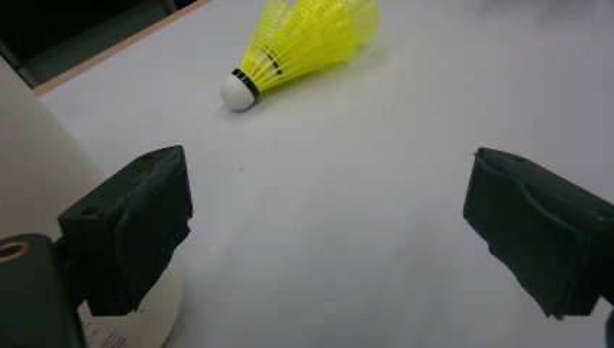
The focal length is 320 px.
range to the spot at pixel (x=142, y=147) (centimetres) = 24
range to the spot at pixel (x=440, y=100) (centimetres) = 22
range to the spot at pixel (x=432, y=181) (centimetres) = 17
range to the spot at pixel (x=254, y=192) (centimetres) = 19
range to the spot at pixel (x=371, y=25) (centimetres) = 27
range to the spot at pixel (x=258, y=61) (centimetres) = 24
